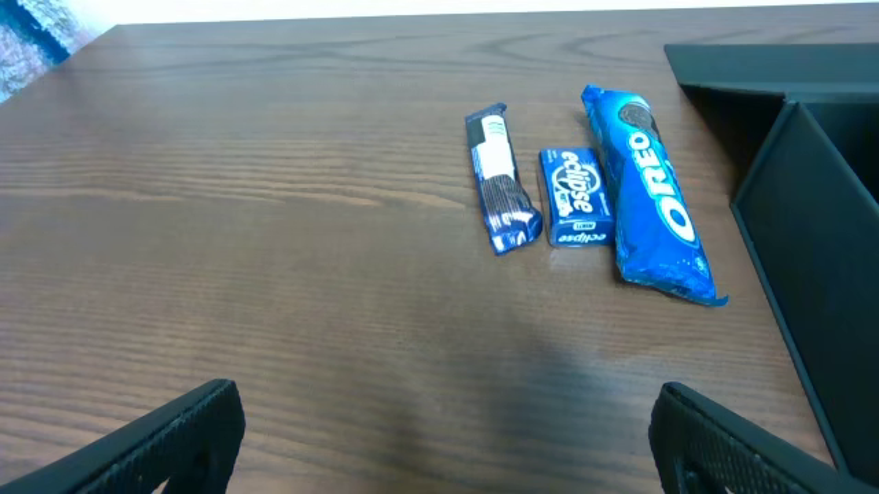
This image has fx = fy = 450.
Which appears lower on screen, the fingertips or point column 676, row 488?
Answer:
Point column 676, row 488.
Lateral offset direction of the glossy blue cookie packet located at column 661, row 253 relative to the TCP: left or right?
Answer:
Right.
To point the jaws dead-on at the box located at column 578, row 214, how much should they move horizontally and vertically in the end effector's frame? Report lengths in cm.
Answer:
Right: 8 cm, down: 3 cm.
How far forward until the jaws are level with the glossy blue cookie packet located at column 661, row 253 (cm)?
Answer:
14 cm.
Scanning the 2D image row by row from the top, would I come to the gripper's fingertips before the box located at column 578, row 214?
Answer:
No.
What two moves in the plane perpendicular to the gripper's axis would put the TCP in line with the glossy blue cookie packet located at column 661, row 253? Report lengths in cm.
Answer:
Right: 12 cm, down: 3 cm.
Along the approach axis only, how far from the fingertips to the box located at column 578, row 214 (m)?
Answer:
0.18 m.
